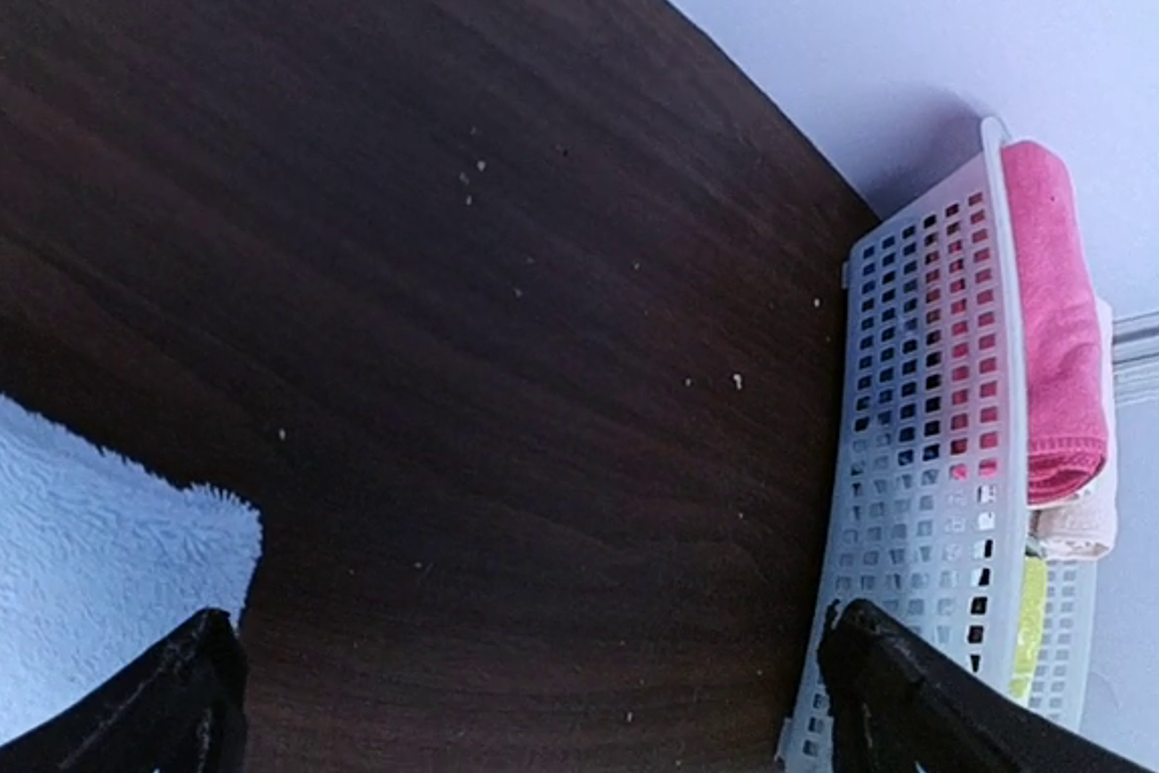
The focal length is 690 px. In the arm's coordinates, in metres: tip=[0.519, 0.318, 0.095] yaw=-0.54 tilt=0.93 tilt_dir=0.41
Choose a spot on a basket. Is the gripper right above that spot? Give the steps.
Basket: at (927, 537)
Spot straight below the gripper: (338, 592)
Offset right in the picture ≈ 0.205 m
Offset up in the picture ≈ -0.004 m
Picture right, in the arm's axes = (cos(yaw), sin(yaw)) = (cos(-0.54), sin(-0.54)) = (0.858, -0.514)
Picture up, in the arm's axes = (-sin(yaw), cos(yaw)) = (0.514, 0.858)
Move = offset right × picture right + offset up × picture up = 0.205 × (0.858, -0.514) + (-0.004) × (0.514, 0.858) = (0.174, -0.109) m
New position = tip + move = (0.519, 0.318) + (0.174, -0.109) = (0.693, 0.209) m
Distance to move = √(0.174² + (-0.109)²) = 0.205 m
Lined up (within 0.02 m)? 0.205 ≥ 0.02, so no
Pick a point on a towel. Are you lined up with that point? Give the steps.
Towel: at (33, 557)
Spot straight below the gripper: (338, 592)
Offset right in the picture ≈ -0.074 m
Offset up in the picture ≈ 0.006 m
Picture right, in the arm's axes = (cos(yaw), sin(yaw)) = (cos(-0.54), sin(-0.54)) = (0.858, -0.514)
Picture up, in the arm's axes = (-sin(yaw), cos(yaw)) = (0.514, 0.858)
Move = offset right × picture right + offset up × picture up = -0.074 × (0.858, -0.514) + 0.006 × (0.514, 0.858) = (-0.060, 0.043) m
New position = tip + move = (0.519, 0.318) + (-0.060, 0.043) = (0.459, 0.361) m
Distance to move = √((-0.060)² + 0.043²) = 0.074 m
Lined up (within 0.02 m)? 0.074 ≥ 0.02, so no
